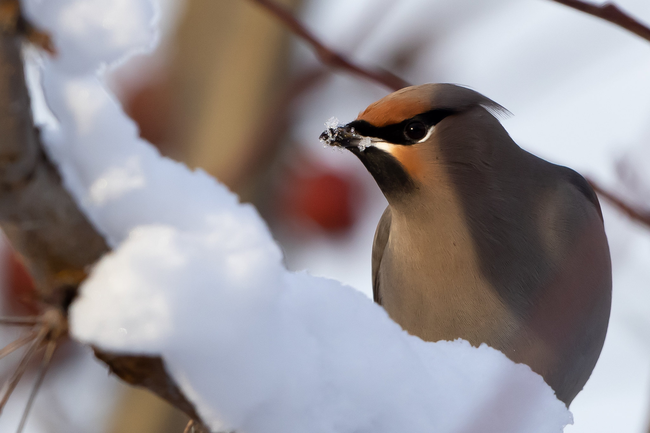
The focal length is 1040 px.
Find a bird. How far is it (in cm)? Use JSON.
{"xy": [481, 234], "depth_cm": 27.1}
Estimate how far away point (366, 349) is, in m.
0.176
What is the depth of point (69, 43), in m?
0.156
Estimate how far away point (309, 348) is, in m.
0.171
